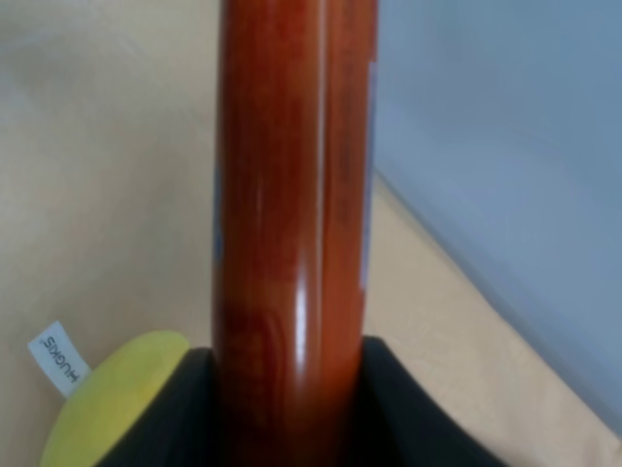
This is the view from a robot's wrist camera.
Find the depth of the surface at column 56, row 250. 39.3 cm
Find the depth of the stick @ column 292, row 195. 9.4 cm
Find the depth of the surface at column 53, row 177. 42.0 cm
Find the depth of the surface at column 334, row 146. 9.5 cm
Find the depth of the surface at column 118, row 290. 39.0 cm
Find the depth of the surface at column 102, row 285. 38.9 cm
From the camera, how far is the surface at column 600, row 383? 45.3 cm
Distance from camera to the surface at column 312, row 409: does it exceed 20 cm? True or false? false
